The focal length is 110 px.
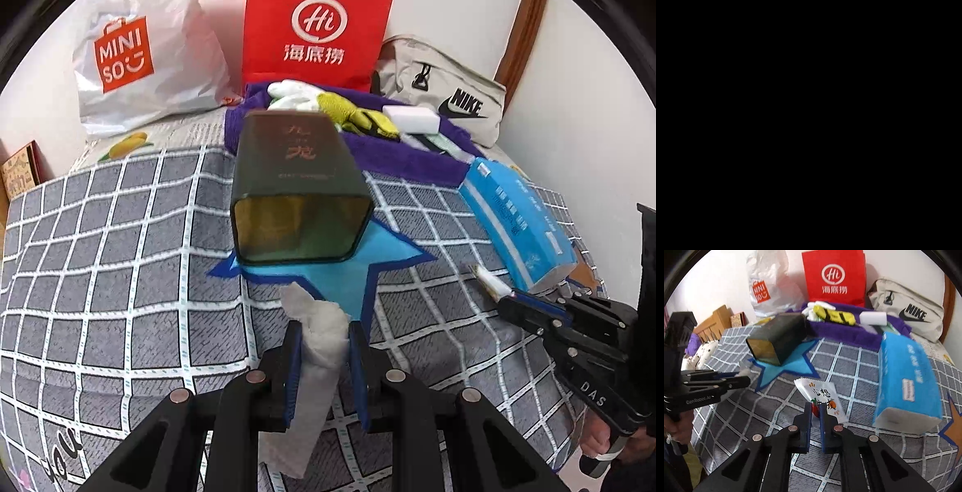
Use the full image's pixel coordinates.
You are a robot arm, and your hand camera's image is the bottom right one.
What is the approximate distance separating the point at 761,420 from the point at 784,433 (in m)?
0.091

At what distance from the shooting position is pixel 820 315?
0.792 ft

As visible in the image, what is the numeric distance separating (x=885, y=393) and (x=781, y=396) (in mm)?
139

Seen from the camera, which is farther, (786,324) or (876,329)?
(876,329)

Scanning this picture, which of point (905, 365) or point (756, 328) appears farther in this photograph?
point (756, 328)

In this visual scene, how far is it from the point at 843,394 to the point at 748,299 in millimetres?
820

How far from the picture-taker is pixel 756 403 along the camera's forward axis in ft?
0.517

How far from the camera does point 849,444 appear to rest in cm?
6.1

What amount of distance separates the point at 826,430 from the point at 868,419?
0.081 m

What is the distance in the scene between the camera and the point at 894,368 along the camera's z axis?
11.1 cm

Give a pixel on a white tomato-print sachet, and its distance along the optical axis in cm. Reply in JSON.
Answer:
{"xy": [822, 398], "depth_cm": 13.1}

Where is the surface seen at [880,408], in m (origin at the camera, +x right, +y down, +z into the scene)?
(0.067, 0.033, 0.101)

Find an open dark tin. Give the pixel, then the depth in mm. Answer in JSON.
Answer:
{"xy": [778, 339], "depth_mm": 180}

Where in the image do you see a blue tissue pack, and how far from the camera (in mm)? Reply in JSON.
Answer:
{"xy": [906, 378], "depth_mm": 97}

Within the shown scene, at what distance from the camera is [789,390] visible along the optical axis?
172mm

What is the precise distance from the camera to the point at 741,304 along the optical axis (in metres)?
0.578

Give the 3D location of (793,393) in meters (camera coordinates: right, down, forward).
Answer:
(-0.033, 0.025, 0.167)

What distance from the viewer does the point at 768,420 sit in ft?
0.461

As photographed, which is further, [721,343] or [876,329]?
[721,343]

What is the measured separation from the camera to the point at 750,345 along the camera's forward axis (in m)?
0.199
